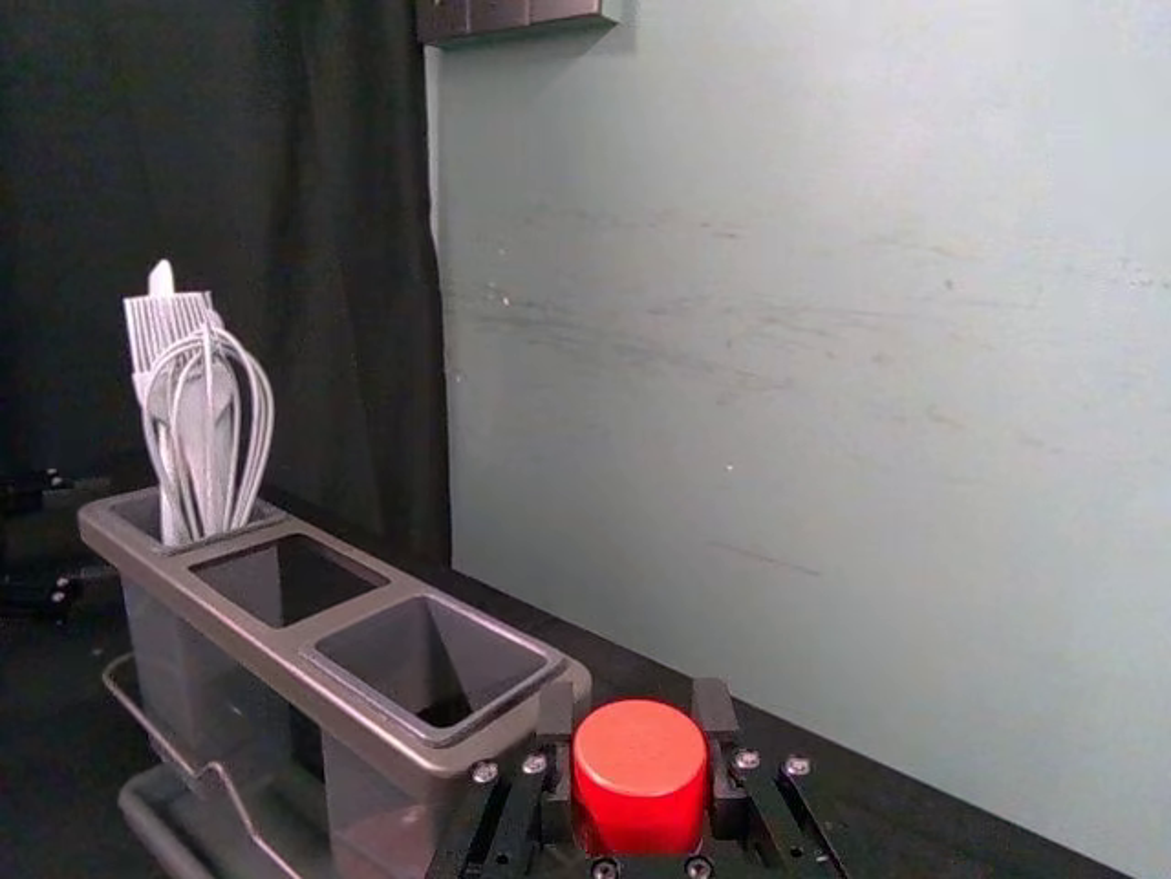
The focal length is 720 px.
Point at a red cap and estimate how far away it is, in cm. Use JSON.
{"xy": [641, 751], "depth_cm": 13.7}
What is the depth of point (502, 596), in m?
0.574
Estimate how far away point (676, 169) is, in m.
0.708
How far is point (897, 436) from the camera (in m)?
0.637
